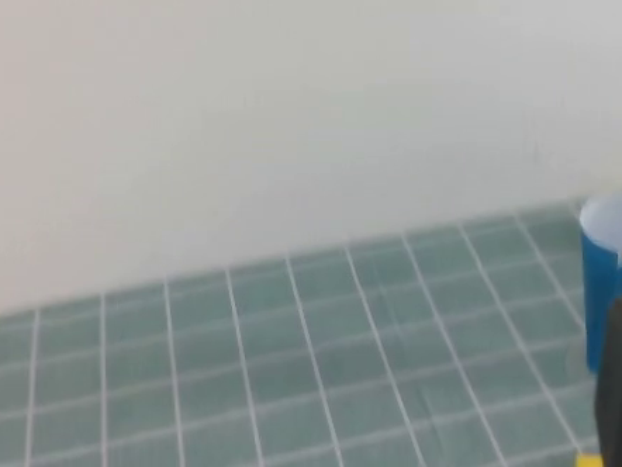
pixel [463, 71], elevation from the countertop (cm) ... 15.0
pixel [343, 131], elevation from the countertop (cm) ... 11.3
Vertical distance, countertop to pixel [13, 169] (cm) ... 13.0
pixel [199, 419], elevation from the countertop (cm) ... 0.0
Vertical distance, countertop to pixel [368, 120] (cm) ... 12.0
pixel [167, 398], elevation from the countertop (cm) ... 0.0
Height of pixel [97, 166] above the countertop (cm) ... 12.1
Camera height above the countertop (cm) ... 48.9
